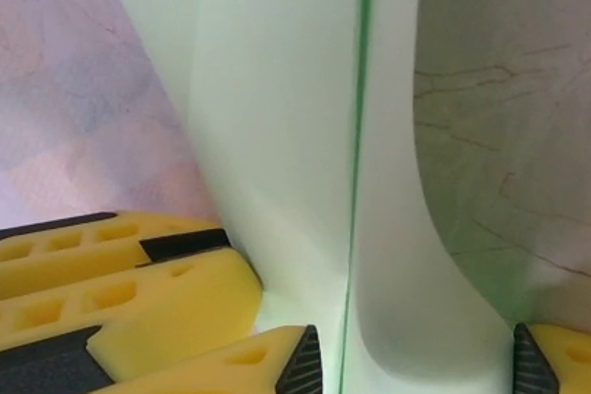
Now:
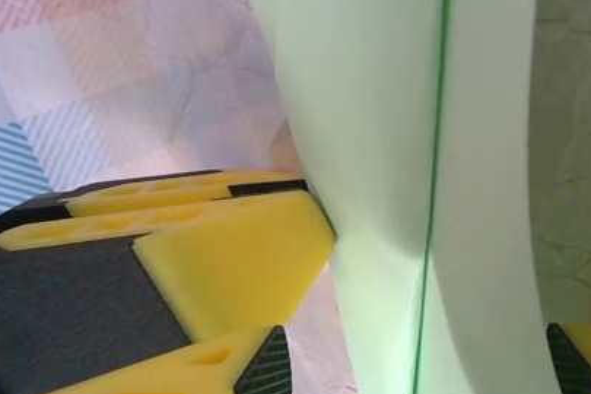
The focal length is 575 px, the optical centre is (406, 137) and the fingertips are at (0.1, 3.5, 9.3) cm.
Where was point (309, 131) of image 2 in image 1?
[231, 195]
